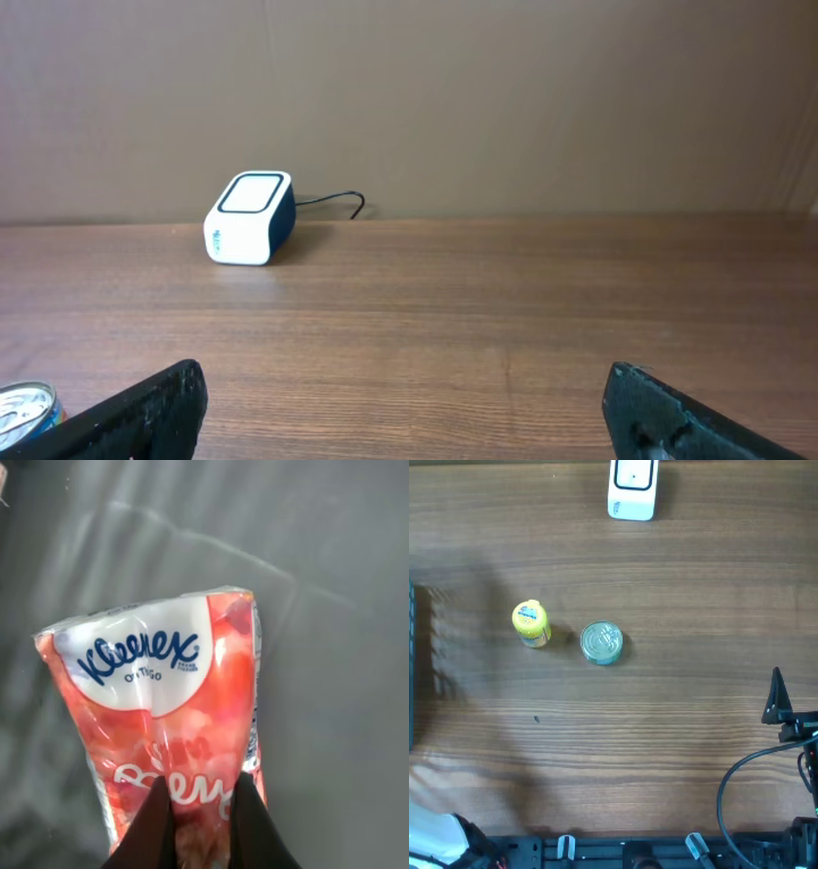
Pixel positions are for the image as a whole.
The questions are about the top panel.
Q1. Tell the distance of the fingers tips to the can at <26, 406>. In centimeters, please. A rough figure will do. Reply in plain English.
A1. Straight-line range from the fingertips to the can at <26, 406>: 35 cm.

